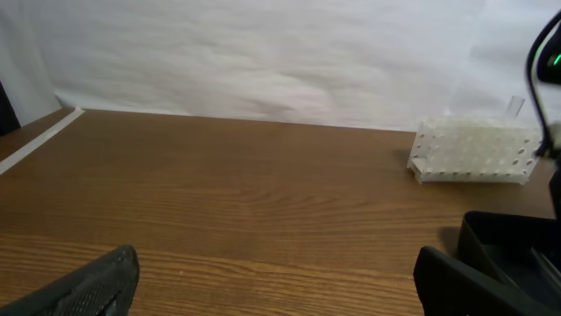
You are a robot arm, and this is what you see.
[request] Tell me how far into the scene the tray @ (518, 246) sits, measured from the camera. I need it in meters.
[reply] 0.327 meters.
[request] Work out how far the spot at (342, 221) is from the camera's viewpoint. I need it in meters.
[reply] 0.366 meters.
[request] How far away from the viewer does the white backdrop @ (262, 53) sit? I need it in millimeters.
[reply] 576 millimeters.
